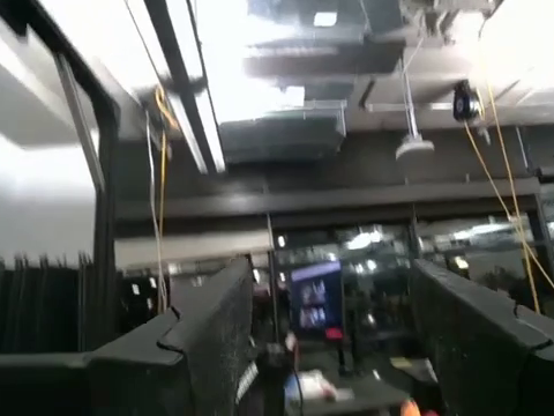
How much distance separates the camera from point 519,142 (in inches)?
151.61

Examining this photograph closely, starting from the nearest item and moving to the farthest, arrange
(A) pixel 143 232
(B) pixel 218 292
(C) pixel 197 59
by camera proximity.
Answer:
(B) pixel 218 292, (C) pixel 197 59, (A) pixel 143 232

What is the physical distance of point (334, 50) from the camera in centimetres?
208.0

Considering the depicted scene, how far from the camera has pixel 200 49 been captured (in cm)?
146.0

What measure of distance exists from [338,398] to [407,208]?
2.624m

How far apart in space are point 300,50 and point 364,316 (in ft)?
7.999

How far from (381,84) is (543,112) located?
1910 mm

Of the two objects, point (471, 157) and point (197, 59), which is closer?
point (197, 59)

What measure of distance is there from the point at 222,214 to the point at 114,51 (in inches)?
64.69

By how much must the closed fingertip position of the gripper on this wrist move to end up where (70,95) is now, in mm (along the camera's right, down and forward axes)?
(-441, -250, 687)

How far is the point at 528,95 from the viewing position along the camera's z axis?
3.296m

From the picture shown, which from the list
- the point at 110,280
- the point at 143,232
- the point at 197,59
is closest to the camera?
the point at 110,280

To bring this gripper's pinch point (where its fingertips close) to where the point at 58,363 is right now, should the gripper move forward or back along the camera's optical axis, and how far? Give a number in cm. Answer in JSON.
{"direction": "back", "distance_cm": 7.2}

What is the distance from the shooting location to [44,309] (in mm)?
2525

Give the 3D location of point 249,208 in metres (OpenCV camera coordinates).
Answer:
(-0.250, 0.005, 3.598)

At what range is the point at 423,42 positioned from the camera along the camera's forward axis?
2.239 m

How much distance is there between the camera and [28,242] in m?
2.690

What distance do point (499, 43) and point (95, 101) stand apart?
110.36 inches

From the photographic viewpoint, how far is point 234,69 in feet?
7.233

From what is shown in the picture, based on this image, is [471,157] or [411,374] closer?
[411,374]

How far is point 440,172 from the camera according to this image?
12.195 ft

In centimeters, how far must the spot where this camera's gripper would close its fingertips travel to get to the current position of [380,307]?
361.8

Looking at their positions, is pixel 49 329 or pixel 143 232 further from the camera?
pixel 143 232

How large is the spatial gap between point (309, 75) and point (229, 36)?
58.7 cm

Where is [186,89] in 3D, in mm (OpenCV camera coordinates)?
(-396, -522, 1674)

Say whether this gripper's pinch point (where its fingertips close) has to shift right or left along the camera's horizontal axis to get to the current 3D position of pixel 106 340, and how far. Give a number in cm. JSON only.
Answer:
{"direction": "left", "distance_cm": 36.4}

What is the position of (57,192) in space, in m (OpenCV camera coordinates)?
(-1.762, -0.126, 3.114)
